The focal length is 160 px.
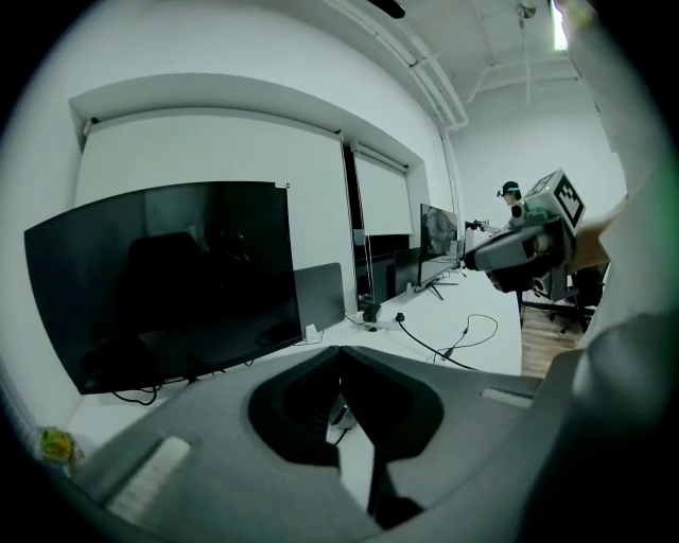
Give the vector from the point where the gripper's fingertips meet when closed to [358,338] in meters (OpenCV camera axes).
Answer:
(0.059, 0.195, 0.417)

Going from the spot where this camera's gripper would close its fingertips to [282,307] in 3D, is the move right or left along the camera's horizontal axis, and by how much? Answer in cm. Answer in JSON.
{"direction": "left", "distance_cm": 13.2}

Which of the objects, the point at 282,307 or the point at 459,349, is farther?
the point at 459,349

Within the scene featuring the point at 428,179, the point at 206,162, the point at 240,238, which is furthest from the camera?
the point at 428,179

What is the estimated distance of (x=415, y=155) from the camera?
3.780 feet

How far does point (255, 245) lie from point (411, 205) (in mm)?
1532

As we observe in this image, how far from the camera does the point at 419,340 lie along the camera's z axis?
0.462m

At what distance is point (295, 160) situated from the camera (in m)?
0.669

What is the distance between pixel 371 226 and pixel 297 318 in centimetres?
88.0

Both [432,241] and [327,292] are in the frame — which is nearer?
[327,292]

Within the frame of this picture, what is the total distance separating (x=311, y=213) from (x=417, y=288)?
0.745 m

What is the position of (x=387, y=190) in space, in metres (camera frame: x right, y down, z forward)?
(0.400, -0.633, 1.201)

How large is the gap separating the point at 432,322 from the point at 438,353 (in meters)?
0.213

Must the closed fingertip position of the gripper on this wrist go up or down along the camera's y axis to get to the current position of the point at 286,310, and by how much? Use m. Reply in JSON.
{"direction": "down", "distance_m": 0.043}

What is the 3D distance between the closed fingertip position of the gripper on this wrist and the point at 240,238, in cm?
26.7

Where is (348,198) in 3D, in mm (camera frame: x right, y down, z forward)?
(57, -402, 887)

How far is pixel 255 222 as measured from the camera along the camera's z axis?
0.908 feet

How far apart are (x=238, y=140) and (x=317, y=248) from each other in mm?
612

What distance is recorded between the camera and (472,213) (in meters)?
1.932

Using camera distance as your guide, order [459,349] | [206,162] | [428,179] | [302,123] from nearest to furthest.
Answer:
[459,349]
[206,162]
[302,123]
[428,179]

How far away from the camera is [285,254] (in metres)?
0.326

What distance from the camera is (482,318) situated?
49.3 cm

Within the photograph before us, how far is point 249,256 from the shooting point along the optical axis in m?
0.281

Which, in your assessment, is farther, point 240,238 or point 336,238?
point 336,238

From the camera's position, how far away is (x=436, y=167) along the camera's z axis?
1.559 meters

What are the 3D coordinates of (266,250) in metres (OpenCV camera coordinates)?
(-0.142, -0.033, 0.300)

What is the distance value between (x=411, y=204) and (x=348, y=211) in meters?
0.886
